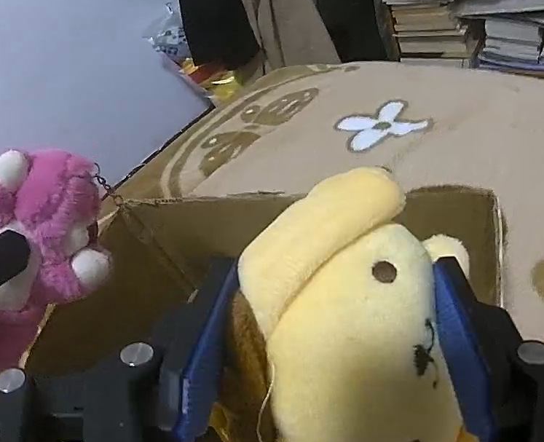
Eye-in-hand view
How far back from the lens is the surface at (116, 168)? 132.8 centimetres.
Of the two, the surface at (233, 29) and the surface at (456, 100), which is closest to the camera? The surface at (456, 100).
Could you figure out which of the surface at (274, 372) and the surface at (422, 220) is farther away? The surface at (422, 220).
What's the camera's distance to the surface at (169, 28)? 119.3 centimetres.
What depth would a depth sensor at the camera report for the surface at (361, 226)? 11.1 centimetres.
Find the real distance, not the image one, between the surface at (422, 220) and the surface at (456, 100). 28.8 centimetres.
